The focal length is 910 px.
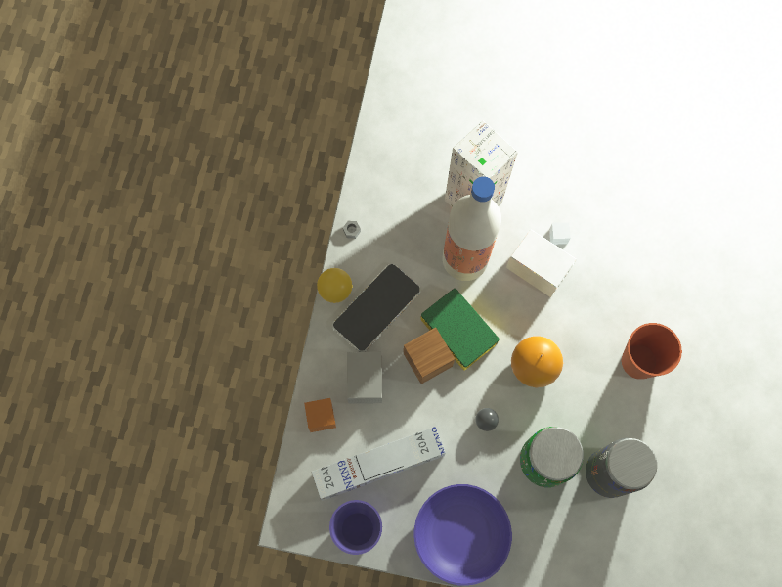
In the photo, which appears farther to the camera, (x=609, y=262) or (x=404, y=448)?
(x=609, y=262)

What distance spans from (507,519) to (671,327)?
414 millimetres

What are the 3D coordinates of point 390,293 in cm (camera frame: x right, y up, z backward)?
(-0.1, 0.1, -148.6)

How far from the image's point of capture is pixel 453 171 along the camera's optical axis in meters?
1.41

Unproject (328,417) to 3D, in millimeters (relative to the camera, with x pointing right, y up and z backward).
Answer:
(-95, -189, -1395)

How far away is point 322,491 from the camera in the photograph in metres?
1.37

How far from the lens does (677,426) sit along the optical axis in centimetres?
143.4

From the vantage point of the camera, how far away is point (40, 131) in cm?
227.1

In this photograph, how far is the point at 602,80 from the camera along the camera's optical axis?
1607 mm

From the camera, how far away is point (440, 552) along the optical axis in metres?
1.37

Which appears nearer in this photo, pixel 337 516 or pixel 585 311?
pixel 337 516

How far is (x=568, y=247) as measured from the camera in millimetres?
1518

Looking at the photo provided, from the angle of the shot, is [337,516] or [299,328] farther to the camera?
[299,328]

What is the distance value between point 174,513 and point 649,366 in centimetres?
111.0

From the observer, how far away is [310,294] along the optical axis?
7.064 ft

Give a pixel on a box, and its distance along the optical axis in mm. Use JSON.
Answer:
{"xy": [480, 162], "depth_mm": 1340}

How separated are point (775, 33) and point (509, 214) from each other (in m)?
0.60

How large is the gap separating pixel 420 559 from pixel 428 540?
0.04 metres

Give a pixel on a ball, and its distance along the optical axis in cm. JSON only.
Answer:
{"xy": [334, 285], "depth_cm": 143.9}
